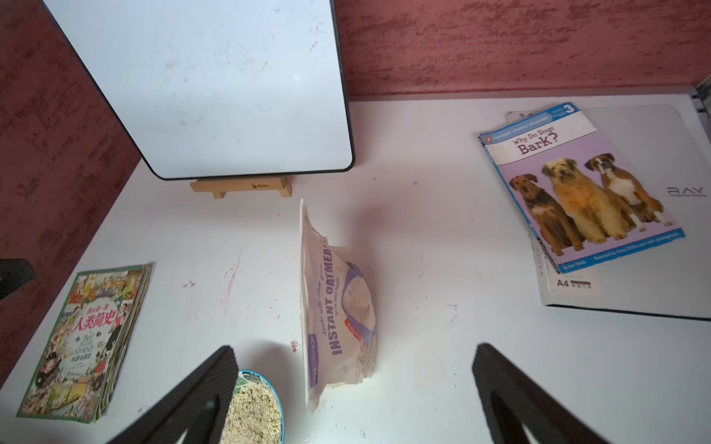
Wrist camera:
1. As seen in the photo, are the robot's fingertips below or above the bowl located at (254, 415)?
above
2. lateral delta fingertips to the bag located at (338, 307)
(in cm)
left: 1.4
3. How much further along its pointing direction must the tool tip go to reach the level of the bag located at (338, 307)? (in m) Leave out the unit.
0.113
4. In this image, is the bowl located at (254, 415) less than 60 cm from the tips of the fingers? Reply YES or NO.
YES
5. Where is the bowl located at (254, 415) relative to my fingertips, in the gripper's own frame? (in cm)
left: 12.4 / down: 26.1 / forward: 11.4
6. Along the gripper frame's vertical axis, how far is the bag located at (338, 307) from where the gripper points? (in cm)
down: 8.8
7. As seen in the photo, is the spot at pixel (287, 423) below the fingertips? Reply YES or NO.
YES
